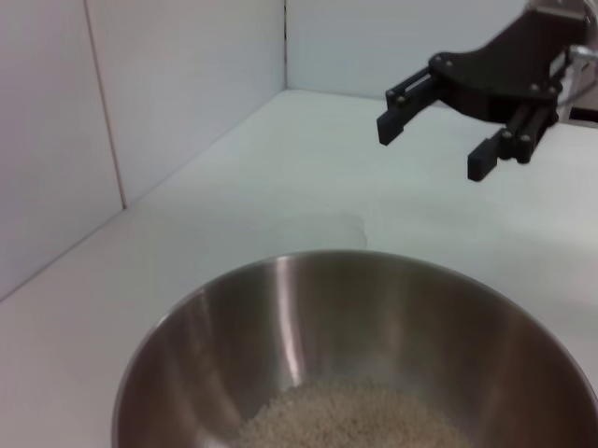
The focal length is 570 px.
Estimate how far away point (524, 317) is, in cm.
31.6
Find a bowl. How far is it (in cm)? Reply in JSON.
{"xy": [309, 317], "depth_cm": 36.7}
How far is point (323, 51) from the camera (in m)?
0.830
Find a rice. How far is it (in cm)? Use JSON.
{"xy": [355, 429], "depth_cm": 34.8}
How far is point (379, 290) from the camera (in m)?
0.364
